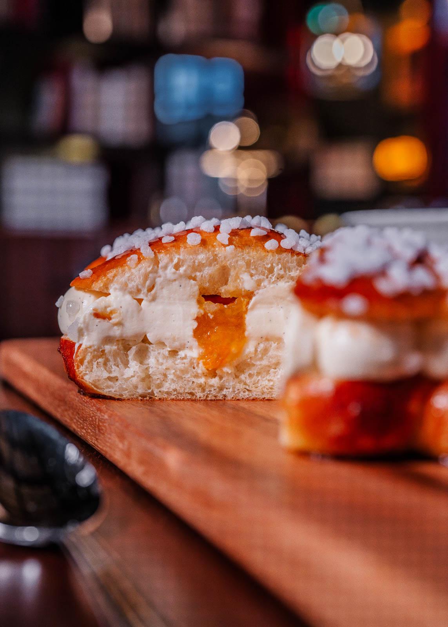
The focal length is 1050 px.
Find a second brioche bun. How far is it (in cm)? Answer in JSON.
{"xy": [352, 414], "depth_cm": 30.1}
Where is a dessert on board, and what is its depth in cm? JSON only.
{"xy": [184, 312], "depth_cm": 40.0}
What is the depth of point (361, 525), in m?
0.263
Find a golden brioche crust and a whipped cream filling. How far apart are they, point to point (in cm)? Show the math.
Golden brioche crust: pixel (174, 250), depth ≈ 39.9 cm
Whipped cream filling: pixel (165, 314), depth ≈ 40.0 cm
Gap in the image plane ≈ 2.4 cm
Depth gap = 40.0 − 39.9 = 0.1 cm
Total distance = √(gap in the image plane² + depth gap²) = √(2.4² + 0.1²) = 2.4 cm
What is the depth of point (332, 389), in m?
0.301
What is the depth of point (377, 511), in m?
0.271
